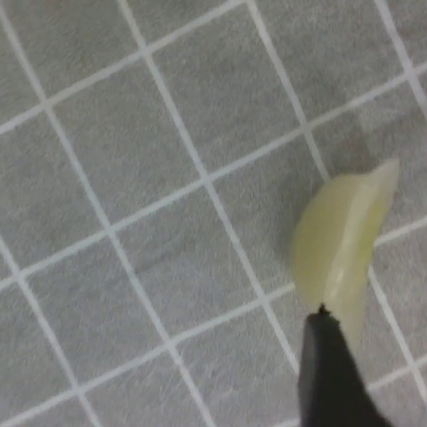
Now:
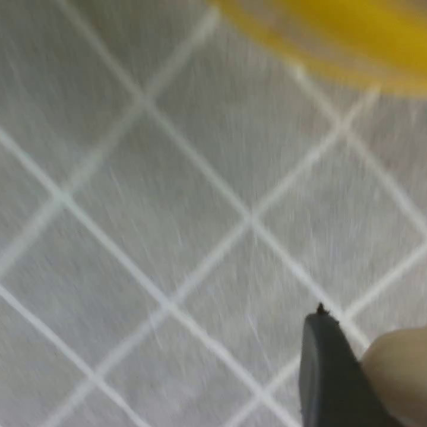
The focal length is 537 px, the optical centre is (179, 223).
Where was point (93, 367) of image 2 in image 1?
[413, 360]
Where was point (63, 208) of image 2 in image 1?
out of view
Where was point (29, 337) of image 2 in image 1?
[370, 316]
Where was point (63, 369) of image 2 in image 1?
[385, 354]
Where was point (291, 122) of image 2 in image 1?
out of view
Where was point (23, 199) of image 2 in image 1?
out of view
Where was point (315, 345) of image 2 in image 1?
on the gripper
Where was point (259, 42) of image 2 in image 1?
out of view
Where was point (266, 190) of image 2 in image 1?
out of view
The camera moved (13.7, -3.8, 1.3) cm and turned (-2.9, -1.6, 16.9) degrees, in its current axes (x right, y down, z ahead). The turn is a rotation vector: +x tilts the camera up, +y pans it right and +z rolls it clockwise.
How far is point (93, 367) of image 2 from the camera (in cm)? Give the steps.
Match in image 1: (413, 360)
Lens distortion: small
Without the rotation = (413, 360) rotated by (2.9, 1.6, -16.9) degrees = (455, 257)
Parallax in x = 455 − 93 = 362 px
Pixels from centre = 455 − 179 = 276 px
Depth = (focal length × move right − pixels from centre × move ahead) ÷ parallax = (537 × 13.7 − 276 × 1.3) ÷ 362 = (7356.9 − 358.8) ÷ 362 = 6998.1 ÷ 362 = 19.3 cm
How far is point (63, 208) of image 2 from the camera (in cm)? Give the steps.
Match in image 1: out of view, so can't triangulate
Depth by eye ≈ 17.7 cm
